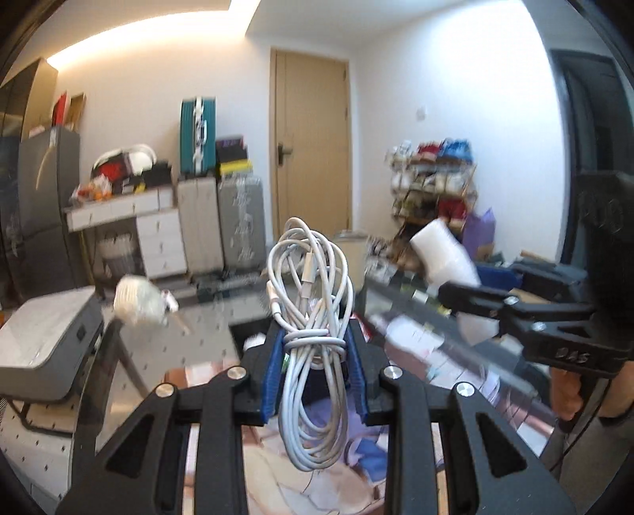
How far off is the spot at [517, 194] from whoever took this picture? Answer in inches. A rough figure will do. 42 inches.
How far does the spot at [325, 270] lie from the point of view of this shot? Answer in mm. 122 millimetres.
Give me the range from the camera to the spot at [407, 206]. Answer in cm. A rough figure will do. 172 centimetres.
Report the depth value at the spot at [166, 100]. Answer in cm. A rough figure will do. 148 centimetres.
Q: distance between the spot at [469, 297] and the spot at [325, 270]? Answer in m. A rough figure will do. 0.09 metres.
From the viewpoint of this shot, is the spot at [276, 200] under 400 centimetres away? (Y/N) Y.
